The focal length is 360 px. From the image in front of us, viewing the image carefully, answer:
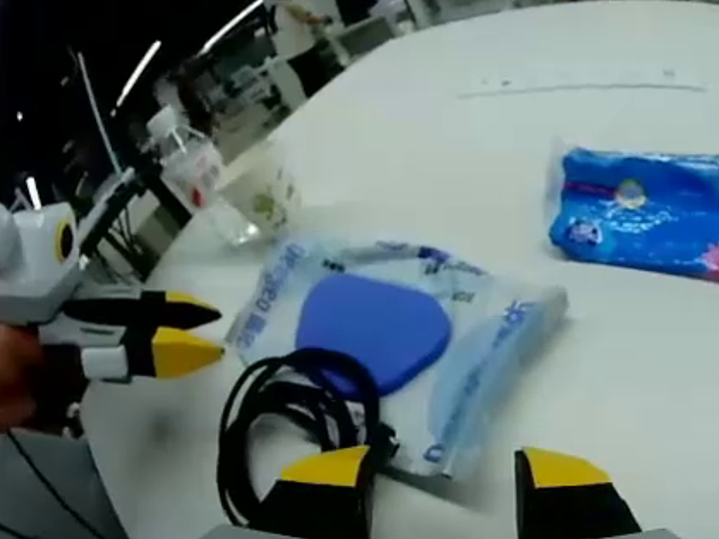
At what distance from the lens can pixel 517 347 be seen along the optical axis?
149 millimetres

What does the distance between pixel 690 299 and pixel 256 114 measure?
485.4 cm

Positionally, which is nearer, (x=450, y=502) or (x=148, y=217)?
(x=450, y=502)

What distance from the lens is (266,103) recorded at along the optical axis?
158.27 inches

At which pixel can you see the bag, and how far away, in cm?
(462,366), 16.2 cm

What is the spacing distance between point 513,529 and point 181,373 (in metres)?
0.208

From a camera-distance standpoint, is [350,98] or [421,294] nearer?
[421,294]

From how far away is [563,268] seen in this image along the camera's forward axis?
179mm

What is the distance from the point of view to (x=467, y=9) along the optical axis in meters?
2.005

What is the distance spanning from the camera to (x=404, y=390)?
0.586ft

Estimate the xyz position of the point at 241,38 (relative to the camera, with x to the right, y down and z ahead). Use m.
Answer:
(-1.862, -3.238, 4.282)

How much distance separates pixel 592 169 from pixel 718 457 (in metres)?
0.172

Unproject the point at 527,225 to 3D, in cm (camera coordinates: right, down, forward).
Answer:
(10.6, -2.9, 21.4)

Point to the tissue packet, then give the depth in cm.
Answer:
(658, 211), 15.7 cm

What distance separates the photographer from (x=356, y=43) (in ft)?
7.180

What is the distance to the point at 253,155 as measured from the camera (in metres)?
0.357

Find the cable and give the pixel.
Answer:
(290, 400)

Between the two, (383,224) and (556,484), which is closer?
(556,484)

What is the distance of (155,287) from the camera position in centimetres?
50.7

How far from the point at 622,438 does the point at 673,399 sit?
30 millimetres
